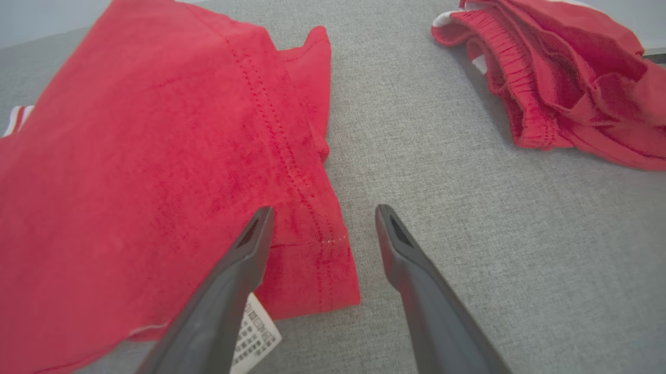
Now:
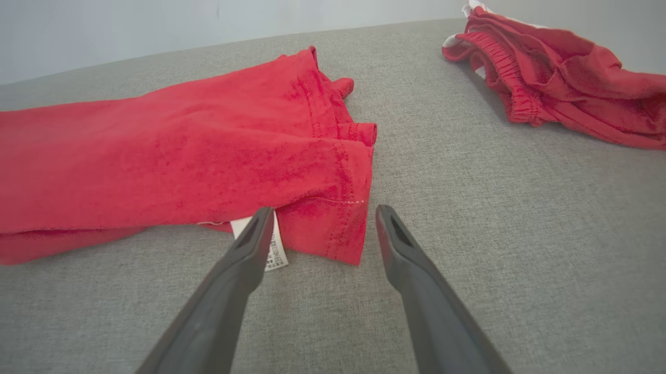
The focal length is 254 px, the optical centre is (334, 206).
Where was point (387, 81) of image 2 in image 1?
[362, 81]
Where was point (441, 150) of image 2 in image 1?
[432, 194]
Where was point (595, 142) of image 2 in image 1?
[612, 168]
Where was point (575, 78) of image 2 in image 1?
[608, 103]
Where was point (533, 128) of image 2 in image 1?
[542, 152]
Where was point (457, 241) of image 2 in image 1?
hidden
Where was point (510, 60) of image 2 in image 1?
[523, 63]
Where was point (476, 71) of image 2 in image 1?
[474, 62]
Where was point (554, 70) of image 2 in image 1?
[584, 91]
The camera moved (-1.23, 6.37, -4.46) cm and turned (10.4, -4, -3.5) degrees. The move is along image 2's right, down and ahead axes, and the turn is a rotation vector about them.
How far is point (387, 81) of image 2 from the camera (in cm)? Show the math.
Same point in image 1: (362, 81)
Lens distortion: small
Corrected for the turn = (362, 81) rotated by (-10.4, 4, 3.5) degrees = (383, 135)
Shift in y = 135 - 81 = 54 px
Pixels from centre = 135 - 206 = -71 px
Depth = (focal length * move down - pixels from centre * move ahead) / shift = (254 * 6.37 - (-71) * (-4.46)) / 54 = (1617.98 - 316.66) / 54 = 1301.32 / 54 = 24.1 cm
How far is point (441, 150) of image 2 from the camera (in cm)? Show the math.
Same point in image 1: (432, 194)
Lens distortion: small
Corrected for the turn = (432, 194) rotated by (-10.4, 4, 3.5) degrees = (453, 248)
Shift in y = 248 - 150 = 98 px
Pixels from centre = 248 - 206 = 42 px
Depth = (focal length * move down - pixels from centre * move ahead) / shift = (254 * 6.37 - 42 * (-4.46)) / 98 = (1617.98 - (-187.32)) / 98 = 1805.3 / 98 = 18.4 cm
